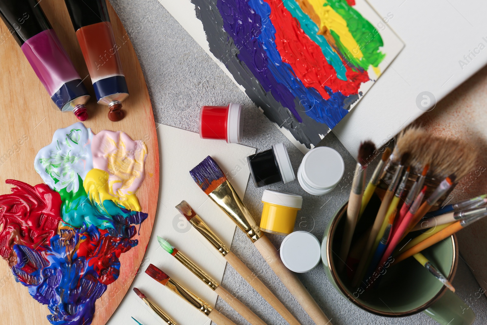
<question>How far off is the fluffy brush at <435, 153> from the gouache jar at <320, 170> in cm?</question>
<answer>9.7 cm.</answer>
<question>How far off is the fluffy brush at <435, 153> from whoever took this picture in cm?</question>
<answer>23.4 cm.</answer>
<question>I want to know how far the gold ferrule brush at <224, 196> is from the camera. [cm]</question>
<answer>34.1 cm.</answer>
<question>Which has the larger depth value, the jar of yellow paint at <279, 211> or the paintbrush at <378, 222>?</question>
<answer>The jar of yellow paint.</answer>
